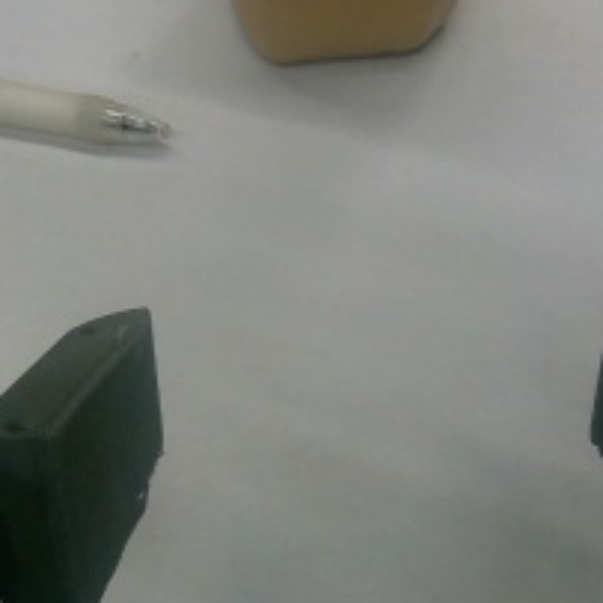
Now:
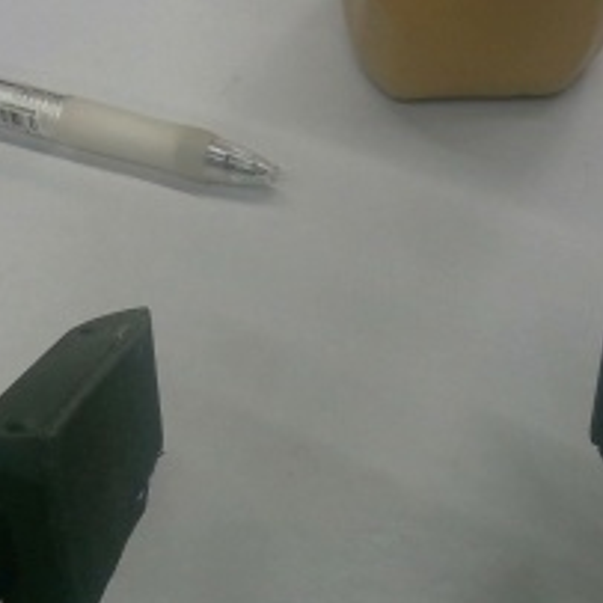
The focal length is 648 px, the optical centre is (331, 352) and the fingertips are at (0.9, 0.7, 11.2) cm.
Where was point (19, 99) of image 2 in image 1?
out of view
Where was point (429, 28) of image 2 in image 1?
out of view
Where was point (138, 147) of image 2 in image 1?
[43, 117]
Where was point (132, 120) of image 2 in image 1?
[35, 93]
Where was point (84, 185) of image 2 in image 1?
out of view
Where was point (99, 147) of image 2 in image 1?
[9, 120]
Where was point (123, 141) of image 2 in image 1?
[29, 112]
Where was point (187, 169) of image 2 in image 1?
[89, 133]
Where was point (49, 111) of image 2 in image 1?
out of view
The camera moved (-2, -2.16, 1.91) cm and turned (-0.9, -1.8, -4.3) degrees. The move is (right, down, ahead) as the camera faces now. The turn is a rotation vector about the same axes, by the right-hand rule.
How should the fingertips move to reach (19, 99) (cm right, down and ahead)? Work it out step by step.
Match in image 1: out of view, so can't triangulate
Depth ≈ 15.5 cm
Right of the camera = (x − centre x) × depth ÷ focal length = (19 − 331) × 15.5 ÷ 648 = -7.5 cm
Down from the camera = (y − centre y) × depth ÷ focal length = (99 − 352) × 15.5 ÷ 648 = -6.1 cm
From the fingertips = (right, down, depth) − fingertips = (-7.5, -6.1, 15.5) − (0.9, 0.7, 11.2) = (-8.4, -6.8, 4.3) cm
Would the fingertips close on that exact spot? no
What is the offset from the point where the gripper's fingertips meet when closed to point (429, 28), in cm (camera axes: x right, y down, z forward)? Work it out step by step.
Match in image 1: out of view, so can't triangulate
Depth ≈ 14.2 cm
Right of the camera = (x − centre x) × depth ÷ focal length = (429 − 331) × 14.2 ÷ 648 = 2.1 cm
Down from the camera = (y − centre y) × depth ÷ focal length = (28 − 352) × 14.2 ÷ 648 = -7.1 cm
From the fingertips = (right, down, depth) − fingertips = (2.1, -7.1, 14.2) − (0.9, 0.7, 11.2) = (1.2, -7.8, 3.0) cm
Would the fingertips close on that exact spot? no
